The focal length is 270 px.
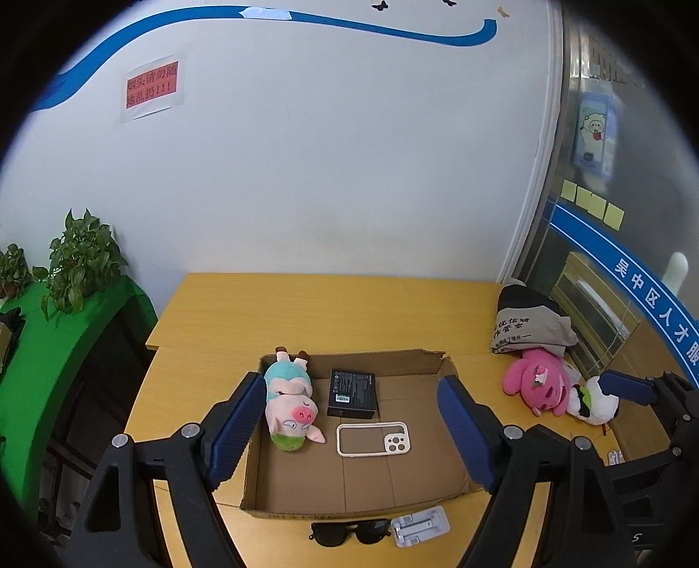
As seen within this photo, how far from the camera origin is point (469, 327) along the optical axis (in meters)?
0.829

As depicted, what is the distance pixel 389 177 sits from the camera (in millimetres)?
789

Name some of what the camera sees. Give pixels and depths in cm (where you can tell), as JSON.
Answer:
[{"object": "grey folding stand", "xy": [420, 525], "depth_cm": 34.8}, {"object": "white phone case", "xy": [372, 438], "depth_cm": 51.1}, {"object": "black box", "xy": [353, 392], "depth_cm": 55.4}, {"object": "open cardboard box", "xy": [358, 509]}, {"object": "pink pig plush", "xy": [291, 402], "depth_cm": 46.4}]

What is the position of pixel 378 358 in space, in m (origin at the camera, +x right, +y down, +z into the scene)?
(0.064, 0.134, 0.614)

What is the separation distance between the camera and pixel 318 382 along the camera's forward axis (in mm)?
619

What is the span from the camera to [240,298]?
853 mm

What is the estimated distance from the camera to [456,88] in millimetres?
589

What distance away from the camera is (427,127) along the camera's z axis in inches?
26.86

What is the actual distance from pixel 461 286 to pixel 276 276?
2.359 ft

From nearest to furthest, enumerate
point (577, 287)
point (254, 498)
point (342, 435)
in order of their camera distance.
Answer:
point (254, 498), point (342, 435), point (577, 287)

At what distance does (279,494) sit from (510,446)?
48.7 cm

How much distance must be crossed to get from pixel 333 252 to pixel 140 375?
129.3 centimetres

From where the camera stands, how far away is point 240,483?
0.403m

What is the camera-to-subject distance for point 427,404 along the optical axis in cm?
58.5

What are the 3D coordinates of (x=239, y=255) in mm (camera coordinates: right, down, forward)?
(-413, -165, 935)

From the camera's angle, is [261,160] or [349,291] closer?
[261,160]

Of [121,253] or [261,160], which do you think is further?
[121,253]

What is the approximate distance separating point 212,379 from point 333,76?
89.0 cm
